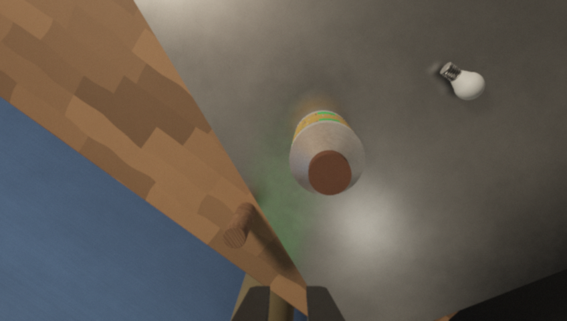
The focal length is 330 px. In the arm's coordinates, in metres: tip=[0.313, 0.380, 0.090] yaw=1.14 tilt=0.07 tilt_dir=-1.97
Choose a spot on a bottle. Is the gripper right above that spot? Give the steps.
Bottle: at (325, 154)
Going straight down, the gripper lands at: (300, 166)
Gap right in the picture ≈ 0.018 m
Gap up in the picture ≈ 0.017 m
Picture right, in the arm's axes = (cos(yaw), sin(yaw)) = (cos(1.14), sin(1.14)) = (0.418, 0.909)
Picture up, in the arm's axes = (-sin(yaw), cos(yaw)) = (-0.909, 0.418)
Move = gap right × picture right + gap up × picture up = 0.018 × (0.418, 0.909) + 0.017 × (-0.909, 0.418) = (-0.008, 0.023) m
Target = tip + move = (0.313, 0.380) + (-0.008, 0.023) = (0.305, 0.403) m
Length of the move = √((-0.008)² + 0.023²) = 0.024 m
Lined up (within 0.02 m)? 0.024 ≥ 0.02, so no
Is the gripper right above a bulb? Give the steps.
Bulb: at (464, 81)
Going straight down, the gripper lands at: (300, 166)
Gap right in the picture ≈ 0.154 m
Gap up in the picture ≈ 0.063 m
Picture right, in the arm's axes = (cos(yaw), sin(yaw)) = (cos(1.14), sin(1.14)) = (0.418, 0.909)
Picture up, in the arm's axes = (-sin(yaw), cos(yaw)) = (-0.909, 0.418)
Move = gap right × picture right + gap up × picture up = 0.154 × (0.418, 0.909) + 0.063 × (-0.909, 0.418) = (0.007, 0.166) m
Target = tip + move = (0.313, 0.380) + (0.007, 0.166) = (0.320, 0.546) m
Length of the move = √(0.007² + 0.166²) = 0.166 m
Lined up (within 0.02 m)? 0.166 ≥ 0.02, so no
